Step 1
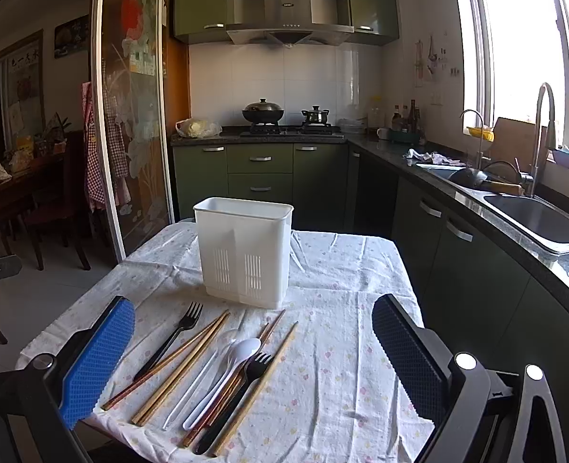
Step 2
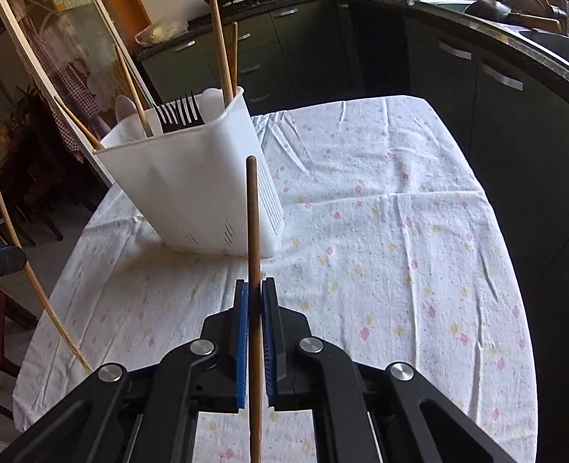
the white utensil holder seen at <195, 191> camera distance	0.2 metres
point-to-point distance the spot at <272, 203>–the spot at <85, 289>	0.3 metres
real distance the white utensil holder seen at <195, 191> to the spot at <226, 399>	0.2 metres
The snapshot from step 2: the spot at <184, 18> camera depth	1.7 metres
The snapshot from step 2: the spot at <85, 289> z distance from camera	0.3 metres
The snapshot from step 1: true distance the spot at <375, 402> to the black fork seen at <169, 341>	0.3 metres
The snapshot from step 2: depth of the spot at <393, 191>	0.3 metres
